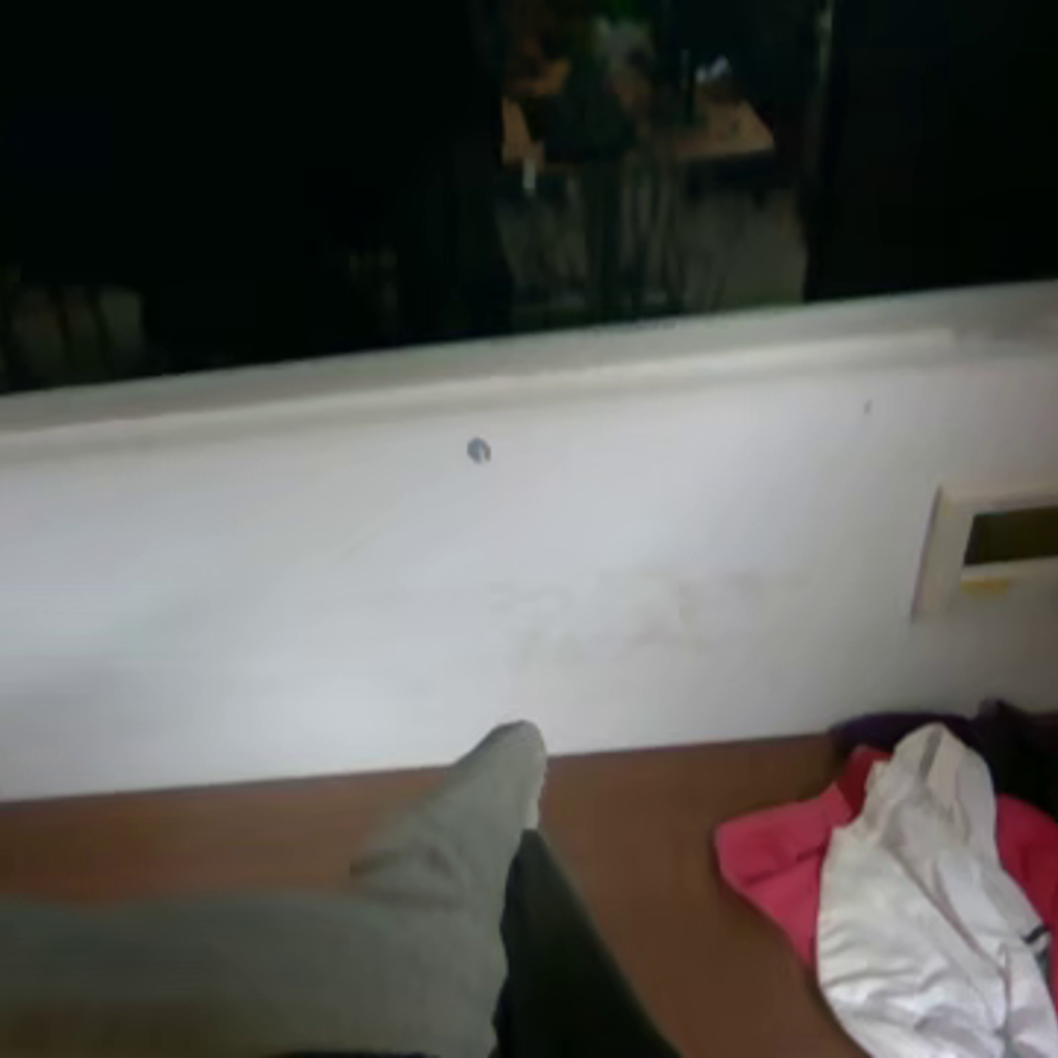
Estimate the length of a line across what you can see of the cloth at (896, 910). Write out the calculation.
Physical size ≈ 14.7 cm
Edges: (818, 926), (1017, 887)
Apparent size = √((1017 − 818)² + (926 − 887)²) = 203 px
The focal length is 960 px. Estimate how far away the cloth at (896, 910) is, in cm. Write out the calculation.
Depth = focal length × physical size / apparent size = 960 × 14.7 / 203 = 69.5 cm
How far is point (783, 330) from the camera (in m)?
0.677
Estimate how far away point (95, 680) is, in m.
0.811
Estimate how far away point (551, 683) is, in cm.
82.7
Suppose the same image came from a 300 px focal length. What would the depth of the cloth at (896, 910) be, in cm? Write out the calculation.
Depth = focal length × physical size / apparent size = 300 × 14.7 / 203 = 21.7 cm
